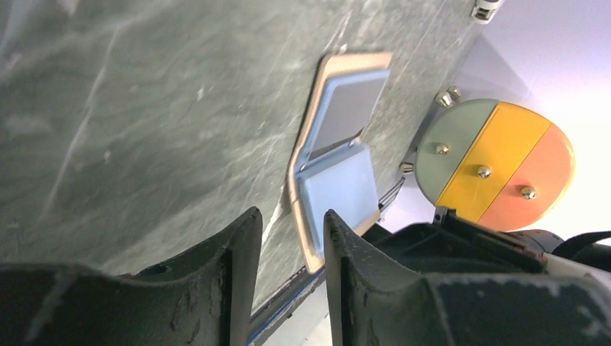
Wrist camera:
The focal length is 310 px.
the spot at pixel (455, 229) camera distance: 27 cm
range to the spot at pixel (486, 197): 55 cm
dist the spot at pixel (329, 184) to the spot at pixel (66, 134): 17 cm
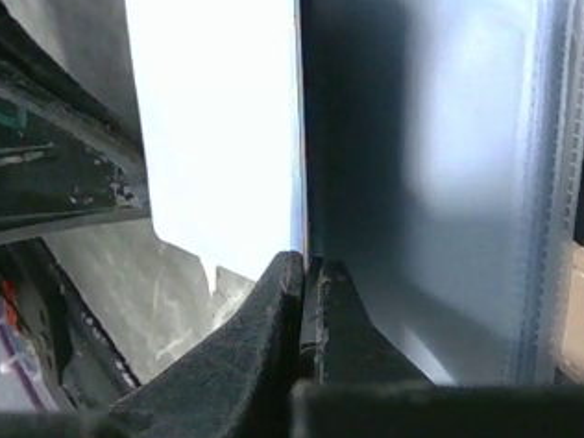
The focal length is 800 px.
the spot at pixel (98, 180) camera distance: 24 cm
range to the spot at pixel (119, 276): 34 cm
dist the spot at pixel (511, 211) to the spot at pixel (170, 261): 18 cm
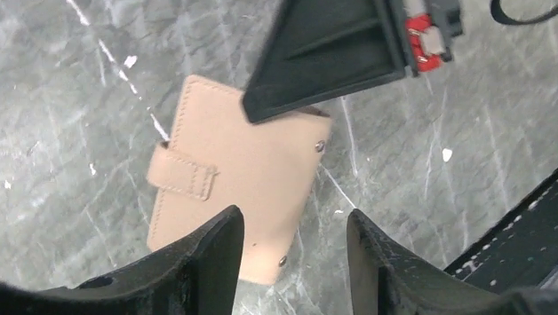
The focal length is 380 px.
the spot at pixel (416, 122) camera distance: 30 cm
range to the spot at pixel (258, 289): 26 cm
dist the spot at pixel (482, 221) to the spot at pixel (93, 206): 29 cm
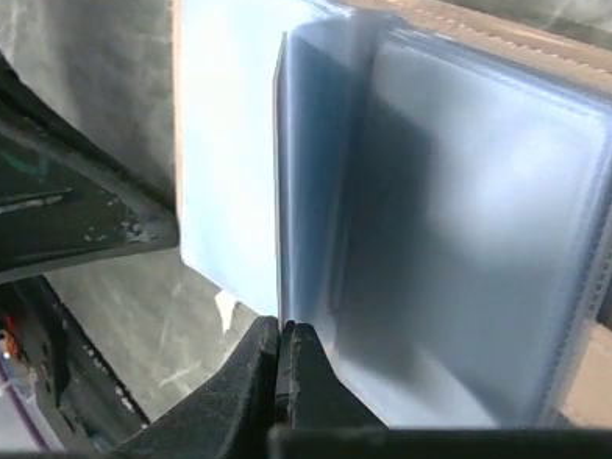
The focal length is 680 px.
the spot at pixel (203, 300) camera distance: 26 cm
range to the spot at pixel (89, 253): 24 cm
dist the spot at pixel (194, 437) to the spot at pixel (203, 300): 18 cm
